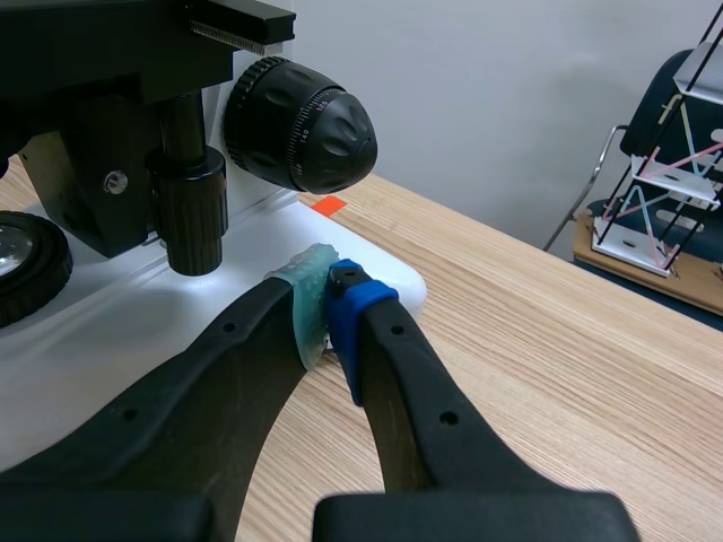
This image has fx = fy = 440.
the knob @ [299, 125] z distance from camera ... 0.187m
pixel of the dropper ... Not found
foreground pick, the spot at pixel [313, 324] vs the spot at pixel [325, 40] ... The spot at pixel [313, 324]
